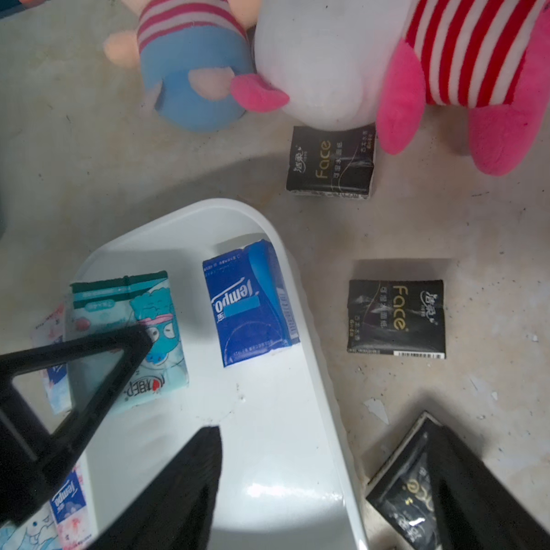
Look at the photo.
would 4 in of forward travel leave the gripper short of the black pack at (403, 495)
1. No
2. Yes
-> 1.
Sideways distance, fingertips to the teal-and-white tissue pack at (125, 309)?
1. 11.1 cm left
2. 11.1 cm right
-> 1.
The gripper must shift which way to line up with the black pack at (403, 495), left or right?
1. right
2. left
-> 1.
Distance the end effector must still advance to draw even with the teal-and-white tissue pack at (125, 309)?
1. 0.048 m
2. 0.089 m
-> 2.
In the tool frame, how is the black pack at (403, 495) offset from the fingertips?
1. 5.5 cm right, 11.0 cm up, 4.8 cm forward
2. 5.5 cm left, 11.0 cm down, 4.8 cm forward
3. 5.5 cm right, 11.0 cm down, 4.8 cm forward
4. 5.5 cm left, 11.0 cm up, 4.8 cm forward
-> 3.
